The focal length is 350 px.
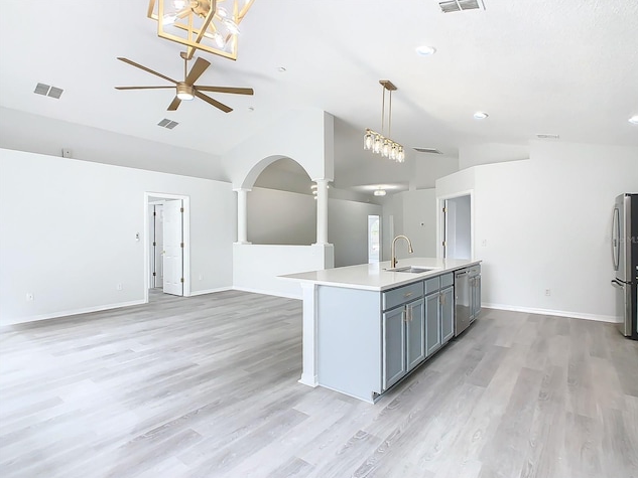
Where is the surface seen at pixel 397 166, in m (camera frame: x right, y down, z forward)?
(2.26, -2.09, 10.17)

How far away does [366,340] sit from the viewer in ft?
8.71

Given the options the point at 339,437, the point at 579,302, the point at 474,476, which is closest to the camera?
the point at 474,476

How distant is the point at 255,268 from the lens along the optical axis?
763 cm

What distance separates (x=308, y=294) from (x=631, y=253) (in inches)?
158

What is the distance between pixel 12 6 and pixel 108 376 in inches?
149

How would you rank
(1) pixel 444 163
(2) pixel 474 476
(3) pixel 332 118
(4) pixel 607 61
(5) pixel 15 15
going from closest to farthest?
1. (2) pixel 474 476
2. (4) pixel 607 61
3. (5) pixel 15 15
4. (3) pixel 332 118
5. (1) pixel 444 163

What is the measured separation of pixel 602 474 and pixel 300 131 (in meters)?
6.07

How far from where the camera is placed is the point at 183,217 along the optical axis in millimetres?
7180

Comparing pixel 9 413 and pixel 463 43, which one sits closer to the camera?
pixel 9 413

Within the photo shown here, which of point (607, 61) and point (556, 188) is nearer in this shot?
point (607, 61)

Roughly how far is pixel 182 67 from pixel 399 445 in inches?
204

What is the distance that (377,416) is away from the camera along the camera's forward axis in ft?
7.99

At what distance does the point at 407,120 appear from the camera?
5532 mm

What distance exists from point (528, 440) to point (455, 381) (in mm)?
860

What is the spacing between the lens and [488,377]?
10.1ft

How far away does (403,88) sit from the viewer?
4.21 m

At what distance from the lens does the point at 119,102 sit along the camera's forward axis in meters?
5.71

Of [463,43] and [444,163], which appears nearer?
[463,43]

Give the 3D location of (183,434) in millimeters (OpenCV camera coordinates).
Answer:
(-847, 1225, 2219)

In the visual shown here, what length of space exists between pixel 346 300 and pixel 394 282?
404 mm

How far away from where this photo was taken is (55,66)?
464 cm

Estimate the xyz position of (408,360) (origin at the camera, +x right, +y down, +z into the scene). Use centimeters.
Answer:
(74, 100, 291)
